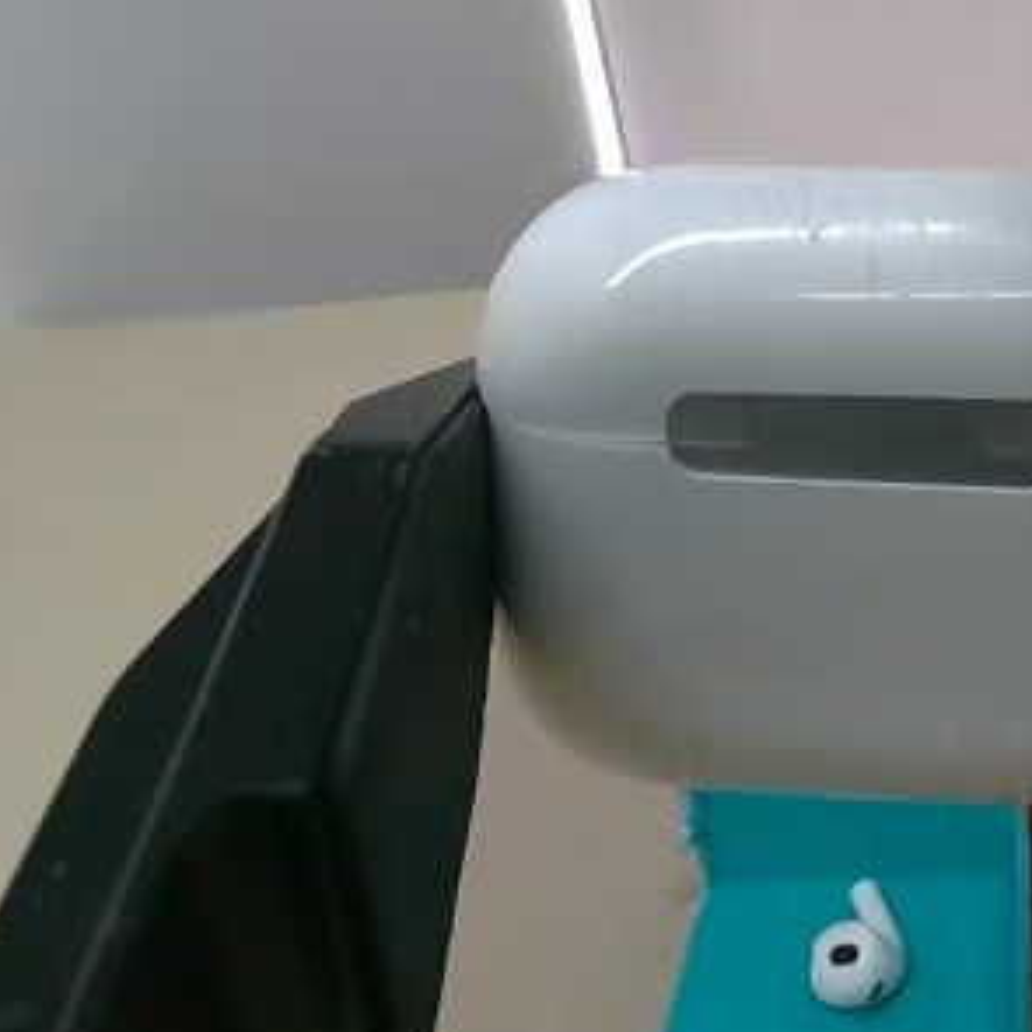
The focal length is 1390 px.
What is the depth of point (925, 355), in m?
0.084
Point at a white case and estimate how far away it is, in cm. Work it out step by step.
Pixel: (862, 470)
Opposite edges: (847, 789), (869, 174)
Span in pixels = sqrt((869 - 847)**2 + (789 - 174)**2) = 615 px
Real span ~ 4.2 cm
Depth = focal length * real span / span in pixels = 1390 * 4.2 / 615 = 9.5 cm
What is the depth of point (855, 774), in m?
0.094
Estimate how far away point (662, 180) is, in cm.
9.1
